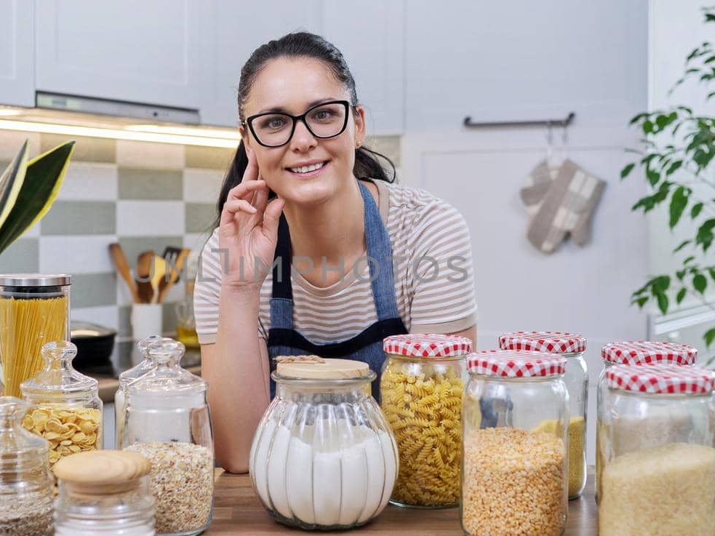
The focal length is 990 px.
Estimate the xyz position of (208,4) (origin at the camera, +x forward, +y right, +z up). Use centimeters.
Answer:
(282, -43, 76)

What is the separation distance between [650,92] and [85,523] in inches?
92.6

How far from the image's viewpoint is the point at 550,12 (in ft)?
9.75

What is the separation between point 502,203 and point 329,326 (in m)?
1.45

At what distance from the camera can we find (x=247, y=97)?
1.64m

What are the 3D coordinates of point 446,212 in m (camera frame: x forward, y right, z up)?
(1.74, 0.15, 0.10)

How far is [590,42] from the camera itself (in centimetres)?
292

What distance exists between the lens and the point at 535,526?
0.98 metres

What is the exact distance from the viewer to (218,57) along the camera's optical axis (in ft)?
9.39

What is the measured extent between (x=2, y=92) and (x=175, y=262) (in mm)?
949

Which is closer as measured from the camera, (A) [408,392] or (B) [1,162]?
(A) [408,392]

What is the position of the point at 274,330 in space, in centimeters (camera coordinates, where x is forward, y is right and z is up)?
(172, -14, -11)

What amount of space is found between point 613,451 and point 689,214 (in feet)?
7.59

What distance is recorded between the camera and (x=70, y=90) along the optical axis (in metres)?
2.44

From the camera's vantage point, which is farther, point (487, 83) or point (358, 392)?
point (487, 83)

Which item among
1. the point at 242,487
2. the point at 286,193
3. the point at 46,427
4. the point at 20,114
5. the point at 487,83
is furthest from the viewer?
the point at 487,83

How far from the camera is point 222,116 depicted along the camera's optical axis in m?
2.90

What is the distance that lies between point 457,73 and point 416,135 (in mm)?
235

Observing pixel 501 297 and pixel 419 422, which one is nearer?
pixel 419 422

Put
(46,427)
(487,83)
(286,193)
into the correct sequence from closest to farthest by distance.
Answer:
(46,427) → (286,193) → (487,83)

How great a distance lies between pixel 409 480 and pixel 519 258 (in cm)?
203

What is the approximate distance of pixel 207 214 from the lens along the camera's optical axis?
3408mm

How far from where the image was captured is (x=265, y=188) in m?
1.45
